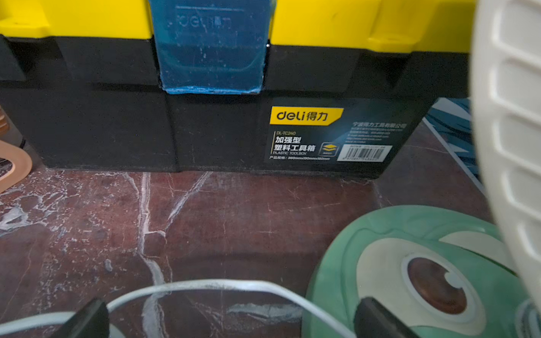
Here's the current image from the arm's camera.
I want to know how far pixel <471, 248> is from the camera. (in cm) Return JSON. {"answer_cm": 21.2}
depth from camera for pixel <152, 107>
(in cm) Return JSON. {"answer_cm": 17.5}
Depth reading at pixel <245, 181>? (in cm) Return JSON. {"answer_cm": 25.1}
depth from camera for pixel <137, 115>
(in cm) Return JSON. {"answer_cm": 17.9}
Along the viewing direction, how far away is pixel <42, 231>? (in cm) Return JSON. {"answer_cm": 18.3}
